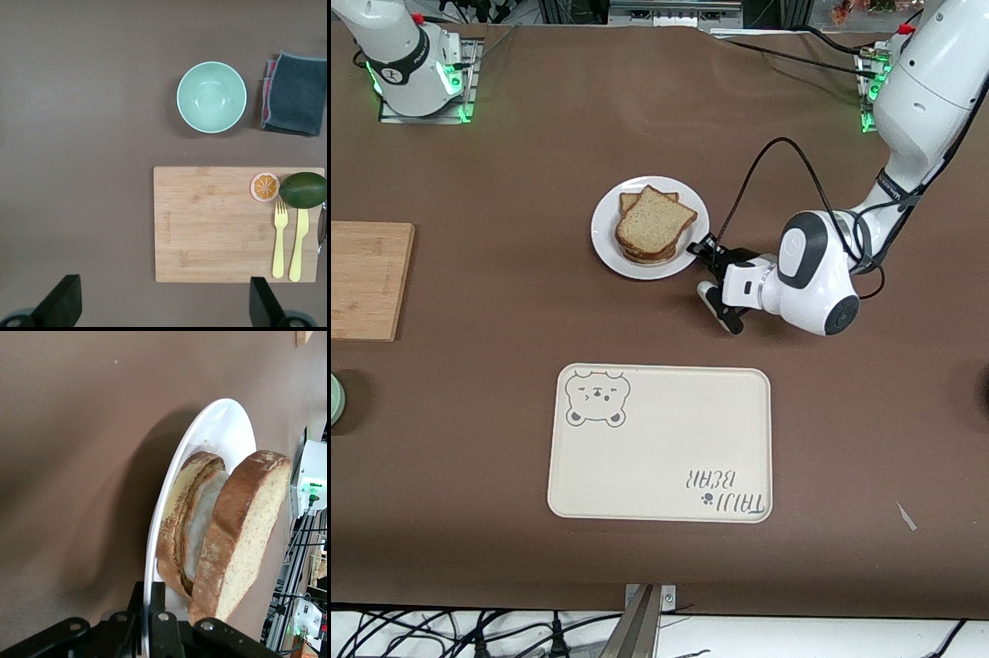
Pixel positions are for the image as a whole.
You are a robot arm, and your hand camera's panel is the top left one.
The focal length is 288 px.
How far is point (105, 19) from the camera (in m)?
0.528
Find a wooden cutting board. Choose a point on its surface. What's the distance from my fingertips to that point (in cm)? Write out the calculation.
Where the fingertips would meet: pixel (168, 283), depth ≈ 16.4 cm
Wooden cutting board: pixel (215, 222), depth ≈ 56.7 cm
Ahead = object depth - fingertip depth = 56.7 - 16.4 = 40.3 cm
Right of the fingertips ≈ 6.6 cm
Down from the fingertips ≈ 2.6 cm
Straight-line distance = sqrt(ahead^2 + right^2 + down^2) = sqrt(40.3^2 + 6.6^2 + 2.6^2) = 40.9 cm
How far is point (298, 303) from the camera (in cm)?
60.6
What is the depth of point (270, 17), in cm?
52.3
